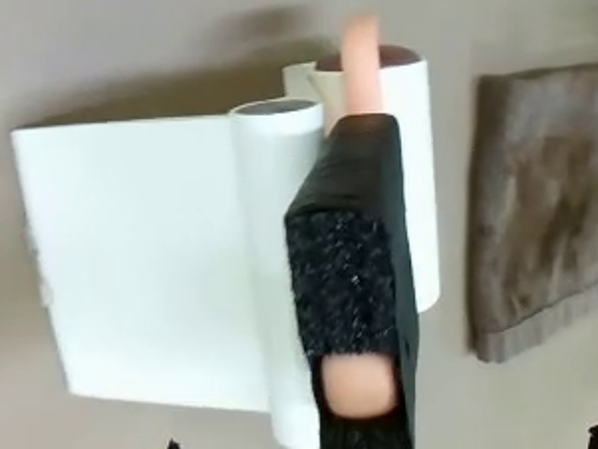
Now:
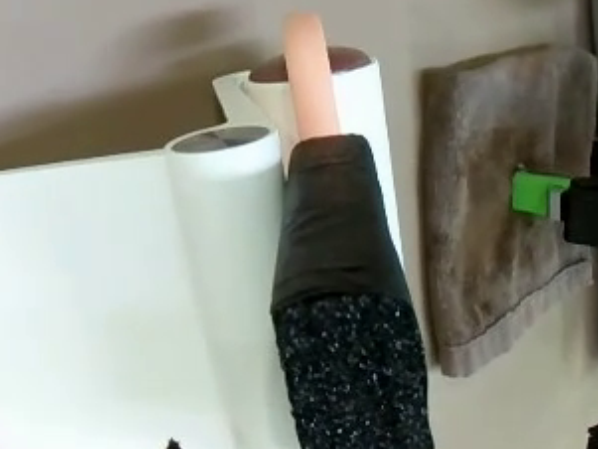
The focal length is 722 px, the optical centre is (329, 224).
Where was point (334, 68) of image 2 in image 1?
[384, 61]
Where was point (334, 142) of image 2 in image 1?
[371, 117]
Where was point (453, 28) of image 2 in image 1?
[513, 41]
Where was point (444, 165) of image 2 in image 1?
[493, 164]
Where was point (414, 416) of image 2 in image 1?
[384, 313]
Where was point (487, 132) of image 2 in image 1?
[539, 138]
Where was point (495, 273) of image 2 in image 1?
[537, 270]
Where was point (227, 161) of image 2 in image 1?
[278, 124]
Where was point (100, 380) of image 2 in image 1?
[160, 305]
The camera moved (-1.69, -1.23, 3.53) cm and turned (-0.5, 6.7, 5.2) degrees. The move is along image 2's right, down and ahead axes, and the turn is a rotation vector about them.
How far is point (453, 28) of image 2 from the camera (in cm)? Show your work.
Match in image 1: (513, 41)
Lens distortion: too large to triangulate
Estimated depth ≈ 35.3 cm
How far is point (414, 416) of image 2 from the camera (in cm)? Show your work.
Match in image 1: (384, 313)
Lens distortion: small
Without the rotation = (384, 313) rotated by (0.5, -6.7, -5.2) degrees = (307, 305)
Parallax in y = 305 − 416 = -111 px
Pixels from centre = 305 − 224 = 81 px
Depth = (focal length × move down − pixels from centre × move ahead) ÷ parallax = (722 × (-1.23) − 81 × 3.53) ÷ (-111) = (-888.06 − 285.93) ÷ (-111) = -1173.99 ÷ (-111) = 10.6 cm
